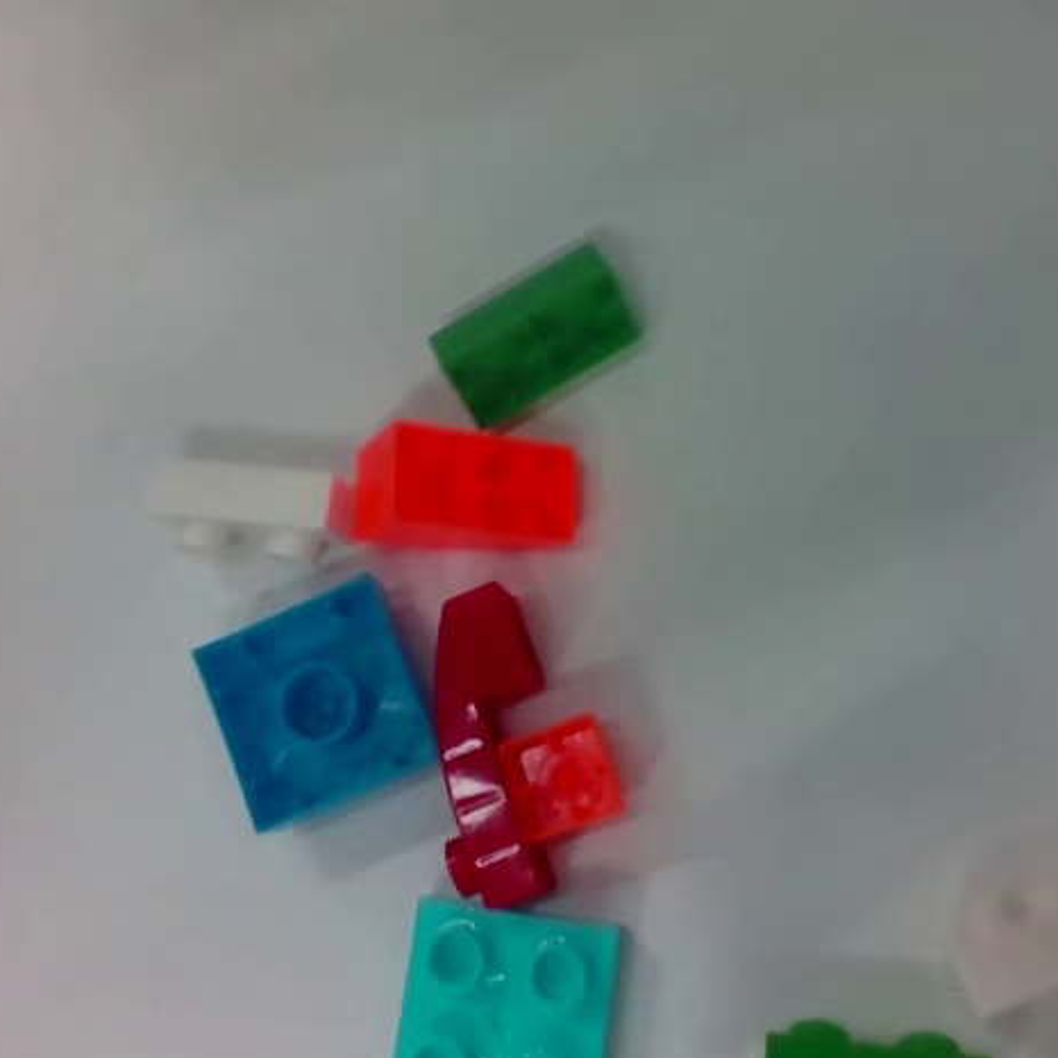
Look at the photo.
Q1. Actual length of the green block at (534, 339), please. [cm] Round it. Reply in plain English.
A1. Approximately 3 centimeters.

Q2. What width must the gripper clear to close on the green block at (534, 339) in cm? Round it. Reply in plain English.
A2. Somewhere near 2 centimeters.

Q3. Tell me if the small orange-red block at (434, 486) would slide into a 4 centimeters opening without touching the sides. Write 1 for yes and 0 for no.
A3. 1

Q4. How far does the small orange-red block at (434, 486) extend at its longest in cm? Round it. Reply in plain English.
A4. Around 4 centimeters, longest side.

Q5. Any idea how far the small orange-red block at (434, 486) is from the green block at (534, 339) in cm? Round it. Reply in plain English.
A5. Best guess: 3 centimeters.

